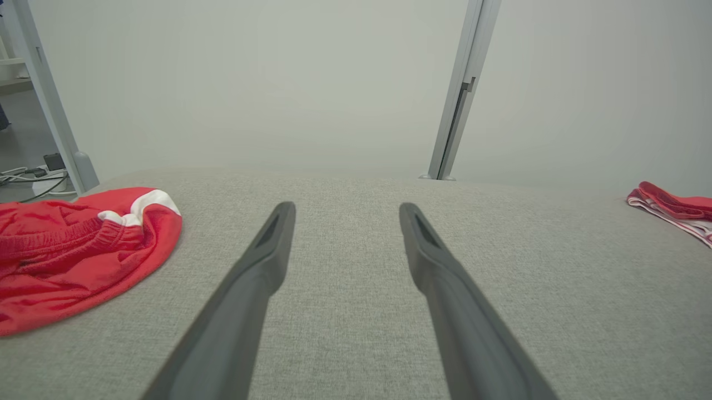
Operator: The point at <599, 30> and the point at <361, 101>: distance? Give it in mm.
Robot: 562 millimeters
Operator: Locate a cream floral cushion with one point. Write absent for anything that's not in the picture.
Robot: absent
